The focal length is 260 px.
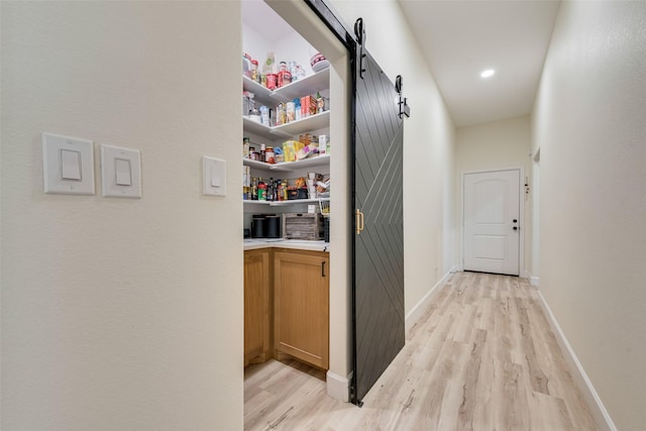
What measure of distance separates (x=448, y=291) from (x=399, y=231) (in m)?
2.33

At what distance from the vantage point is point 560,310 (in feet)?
7.70

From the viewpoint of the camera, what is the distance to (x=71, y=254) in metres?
0.57

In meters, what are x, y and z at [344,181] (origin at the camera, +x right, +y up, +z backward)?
(0.13, 0.21, -1.60)

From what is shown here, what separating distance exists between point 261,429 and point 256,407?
6.7 inches

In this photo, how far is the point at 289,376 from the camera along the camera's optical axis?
6.04ft

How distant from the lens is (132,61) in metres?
0.66

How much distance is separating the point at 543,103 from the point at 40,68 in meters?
4.54

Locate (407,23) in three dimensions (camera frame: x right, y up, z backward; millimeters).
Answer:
(867, 1972, -2672)

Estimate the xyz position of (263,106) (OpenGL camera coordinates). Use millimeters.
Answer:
(-556, 1026, -2445)

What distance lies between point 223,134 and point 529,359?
2705 millimetres

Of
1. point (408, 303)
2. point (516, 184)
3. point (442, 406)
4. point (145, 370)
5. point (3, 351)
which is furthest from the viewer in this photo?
point (516, 184)

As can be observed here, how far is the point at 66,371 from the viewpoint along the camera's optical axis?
1.85 ft

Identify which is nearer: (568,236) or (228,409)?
(228,409)

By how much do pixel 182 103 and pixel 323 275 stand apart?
1.30m

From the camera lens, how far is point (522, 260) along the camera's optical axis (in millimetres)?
4762

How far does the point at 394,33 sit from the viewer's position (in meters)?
2.31

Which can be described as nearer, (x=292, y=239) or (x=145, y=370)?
(x=145, y=370)

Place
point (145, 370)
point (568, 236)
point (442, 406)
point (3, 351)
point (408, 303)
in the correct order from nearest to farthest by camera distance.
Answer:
point (3, 351), point (145, 370), point (442, 406), point (568, 236), point (408, 303)

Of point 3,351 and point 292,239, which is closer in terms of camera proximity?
point 3,351

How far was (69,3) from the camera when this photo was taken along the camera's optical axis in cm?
57

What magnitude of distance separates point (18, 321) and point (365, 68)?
6.23ft

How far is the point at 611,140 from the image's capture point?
137cm
